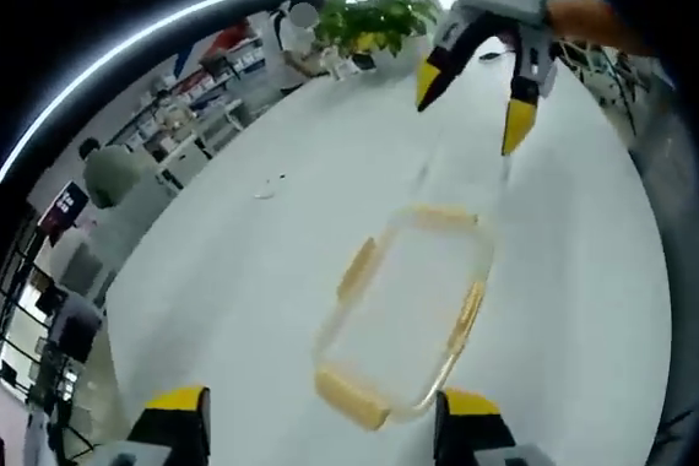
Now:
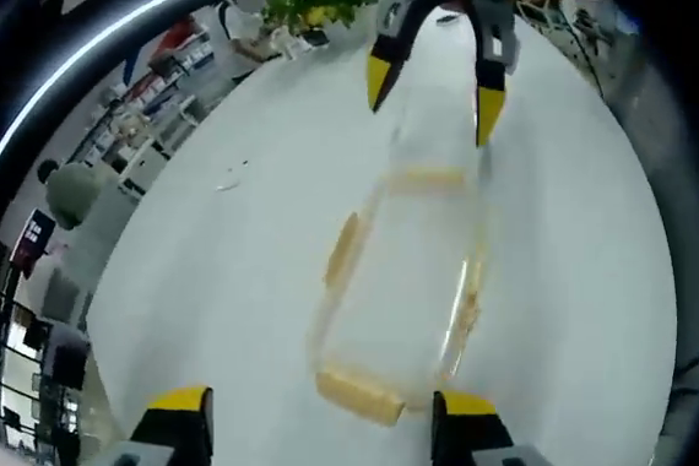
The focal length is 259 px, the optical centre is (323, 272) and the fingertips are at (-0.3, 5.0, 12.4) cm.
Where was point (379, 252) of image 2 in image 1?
[390, 275]
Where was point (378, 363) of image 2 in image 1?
[373, 373]
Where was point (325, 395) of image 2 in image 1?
[323, 398]
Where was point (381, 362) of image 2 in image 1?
[376, 372]
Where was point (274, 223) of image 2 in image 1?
[301, 236]
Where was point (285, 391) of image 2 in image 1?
[286, 390]
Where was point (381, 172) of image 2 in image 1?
[402, 206]
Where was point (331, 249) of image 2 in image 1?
[348, 264]
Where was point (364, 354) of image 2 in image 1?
[362, 364]
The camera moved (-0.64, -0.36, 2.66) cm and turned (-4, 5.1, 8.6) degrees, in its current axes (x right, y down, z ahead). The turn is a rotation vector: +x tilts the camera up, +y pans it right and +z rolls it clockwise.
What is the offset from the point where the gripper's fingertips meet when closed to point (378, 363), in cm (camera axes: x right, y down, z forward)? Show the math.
In image 1: (373, 373)
Lens distortion: too large to triangulate
Depth by eye: about 16.9 cm
Right of the camera: about 3.8 cm
Down from the camera: about 6.3 cm
From the fingertips = (right, down, depth) - fingertips = (3.8, 6.3, 16.9) - (-0.3, 5.0, 12.4) = (4.1, 1.3, 4.5) cm
Would the fingertips close on that exact spot? no
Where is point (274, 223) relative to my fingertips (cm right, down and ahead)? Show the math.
In image 1: (301, 236)
Lens distortion: small
Without the rotation = (301, 236) rotated by (4, -5.1, -8.6) degrees = (271, 222)
Shift in x = 271 - 274 = -3 px, too small to triangulate
Depth by eye: about 28.4 cm
Right of the camera: about -5.5 cm
Down from the camera: about -5.5 cm
From the fingertips = (right, down, depth) - fingertips = (-5.5, -5.5, 28.4) - (-0.3, 5.0, 12.4) = (-5.2, -10.5, 16.0) cm
Would the fingertips close on that exact spot? no
